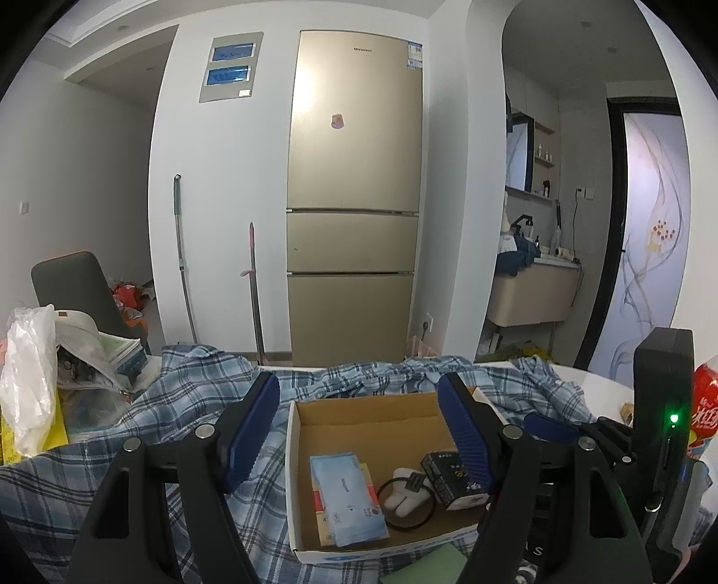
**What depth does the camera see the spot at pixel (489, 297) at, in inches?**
57.3 in.

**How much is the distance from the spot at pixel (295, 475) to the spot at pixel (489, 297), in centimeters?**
148.8 cm.

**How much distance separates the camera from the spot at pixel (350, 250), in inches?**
41.9 in.

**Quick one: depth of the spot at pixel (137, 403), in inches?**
9.3 in.

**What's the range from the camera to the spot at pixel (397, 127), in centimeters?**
91.5 cm.

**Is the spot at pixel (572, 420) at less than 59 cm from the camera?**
Yes.

